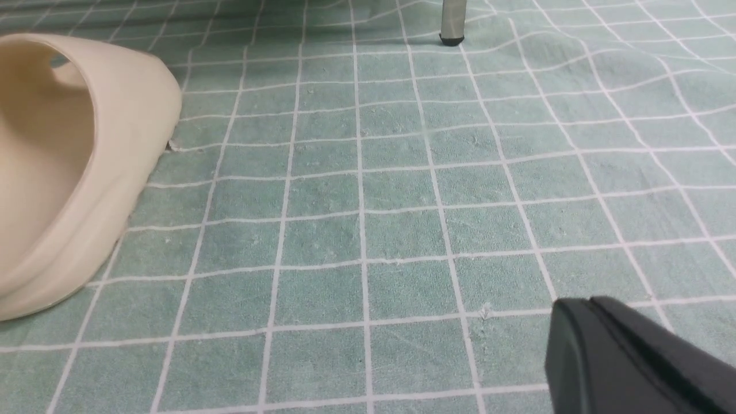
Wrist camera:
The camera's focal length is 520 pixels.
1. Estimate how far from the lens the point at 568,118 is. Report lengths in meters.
0.378m.
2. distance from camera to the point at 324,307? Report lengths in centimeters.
27.1cm.
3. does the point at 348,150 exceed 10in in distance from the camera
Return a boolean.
True
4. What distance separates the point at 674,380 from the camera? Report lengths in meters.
0.078m.
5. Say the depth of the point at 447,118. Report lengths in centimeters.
38.8cm.
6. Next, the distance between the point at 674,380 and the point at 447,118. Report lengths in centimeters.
32.5cm.
